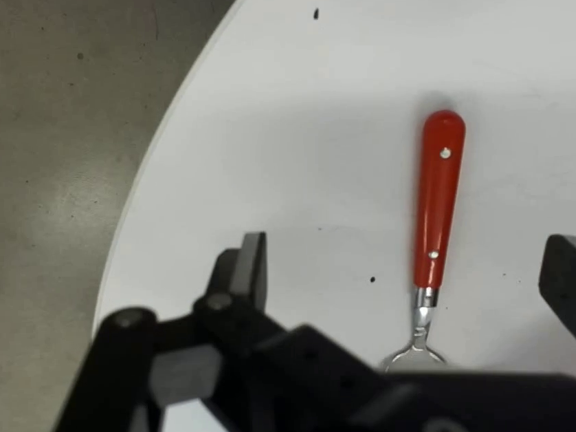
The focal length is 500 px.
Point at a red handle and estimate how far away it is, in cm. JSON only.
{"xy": [442, 127], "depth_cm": 20.9}
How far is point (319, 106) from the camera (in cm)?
21.3
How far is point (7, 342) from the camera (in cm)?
120.1
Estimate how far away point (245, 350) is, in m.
0.098
